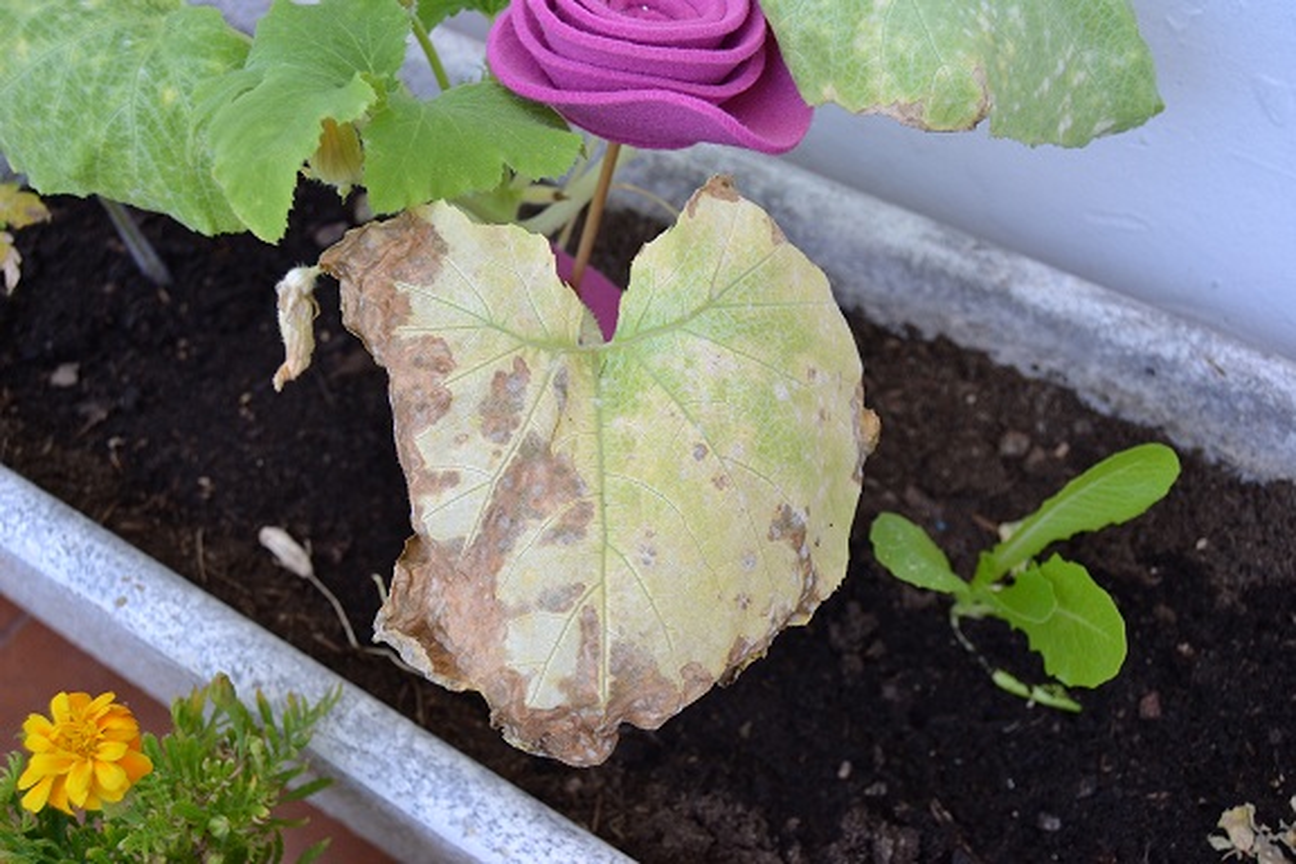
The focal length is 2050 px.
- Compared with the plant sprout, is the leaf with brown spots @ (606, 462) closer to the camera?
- yes
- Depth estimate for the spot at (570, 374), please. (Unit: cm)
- 50.6 centimeters
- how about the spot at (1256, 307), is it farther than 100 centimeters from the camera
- no
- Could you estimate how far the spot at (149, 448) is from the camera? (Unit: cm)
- 67.8 centimeters
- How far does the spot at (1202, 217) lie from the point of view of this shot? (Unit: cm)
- 65.4 centimeters
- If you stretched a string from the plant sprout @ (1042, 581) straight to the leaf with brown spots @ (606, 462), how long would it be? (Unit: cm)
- 14.9 centimeters
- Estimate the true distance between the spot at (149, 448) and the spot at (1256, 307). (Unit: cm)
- 36.6 centimeters
